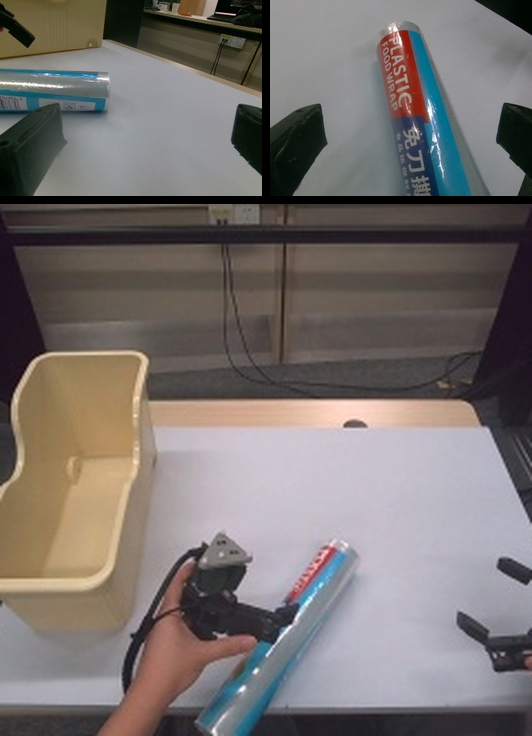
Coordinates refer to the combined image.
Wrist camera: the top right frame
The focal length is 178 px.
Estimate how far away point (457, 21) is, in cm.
34.3
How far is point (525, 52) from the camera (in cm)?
34.3
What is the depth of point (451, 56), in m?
0.276
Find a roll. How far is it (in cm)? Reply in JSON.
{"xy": [420, 119], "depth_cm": 13.3}
